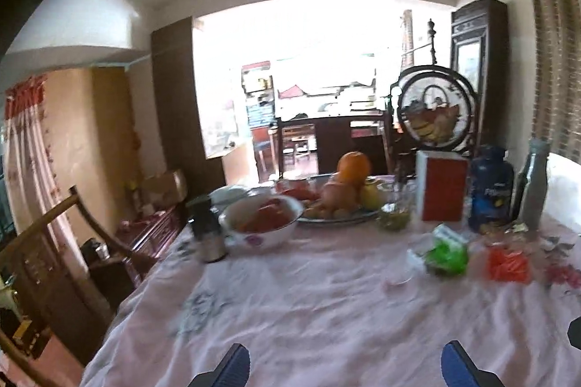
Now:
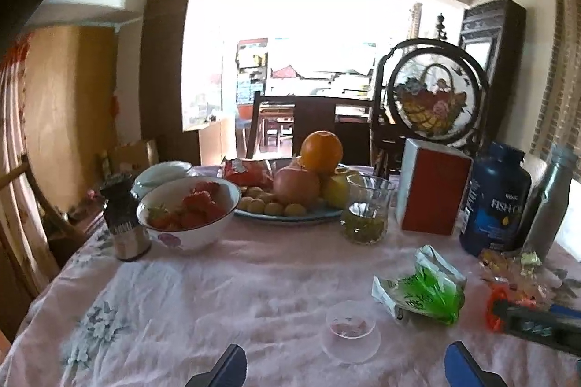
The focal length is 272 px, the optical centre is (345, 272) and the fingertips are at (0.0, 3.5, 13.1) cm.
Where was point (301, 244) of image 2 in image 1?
[351, 236]
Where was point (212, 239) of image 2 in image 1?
[284, 239]
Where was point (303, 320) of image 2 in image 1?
[365, 282]
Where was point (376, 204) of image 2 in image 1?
[402, 203]
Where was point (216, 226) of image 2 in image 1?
[287, 229]
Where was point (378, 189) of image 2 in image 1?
[401, 192]
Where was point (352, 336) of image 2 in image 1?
[398, 287]
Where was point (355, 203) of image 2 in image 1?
[386, 204]
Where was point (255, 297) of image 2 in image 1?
[326, 273]
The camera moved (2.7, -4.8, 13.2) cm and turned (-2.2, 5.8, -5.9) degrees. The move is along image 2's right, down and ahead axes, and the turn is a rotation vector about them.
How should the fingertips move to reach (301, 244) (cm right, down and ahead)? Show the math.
Match in image 1: (351, 236)
Lens distortion: small
Without the rotation = (351, 236) rotated by (2.2, -5.8, 5.9) degrees = (328, 225)
Parallax in x = 328 - 301 = 27 px
Pixels from centre = 328 - 345 = -17 px
Depth = (focal length * move right - pixels from centre * move ahead) / parallax = (272 * 2.7 - (-17) * 13.2) / 27 = (734.4 - (-224.4)) / 27 = 958.8 / 27 = 35.5 cm
Right of the camera ≈ -5.9 cm
Down from the camera ≈ -3.8 cm
From the fingertips = (right, down, depth) - fingertips = (-5.9, -3.8, 35.5) - (0.0, 3.5, 13.1) = (-5.9, -7.3, 22.4) cm
Is that point where the fingertips would close? no
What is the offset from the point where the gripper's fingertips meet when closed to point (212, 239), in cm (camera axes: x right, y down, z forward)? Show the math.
Match in image 1: (284, 239)
Lens distortion: too large to triangulate
Estimated depth ≈ 32.1 cm
Right of the camera ≈ -17.4 cm
Down from the camera ≈ -4.3 cm
From the fingertips = (right, down, depth) - fingertips = (-17.4, -4.3, 32.1) - (0.0, 3.5, 13.1) = (-17.4, -7.8, 19.0) cm
Is that point where the fingertips would close? no
